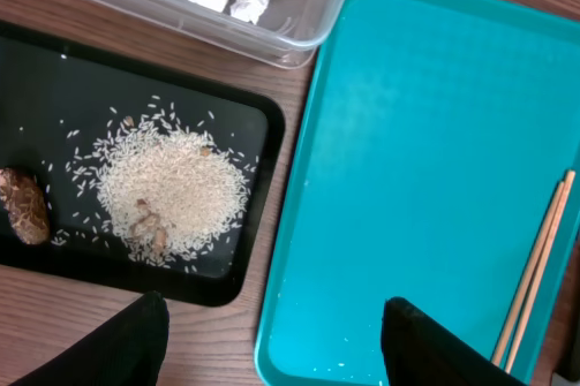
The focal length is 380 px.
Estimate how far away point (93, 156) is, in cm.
32.7
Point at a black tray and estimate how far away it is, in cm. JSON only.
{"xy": [13, 78], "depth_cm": 31.1}
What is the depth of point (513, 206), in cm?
38.6
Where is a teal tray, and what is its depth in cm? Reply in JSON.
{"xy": [468, 84], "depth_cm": 36.1}
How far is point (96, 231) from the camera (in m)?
0.337
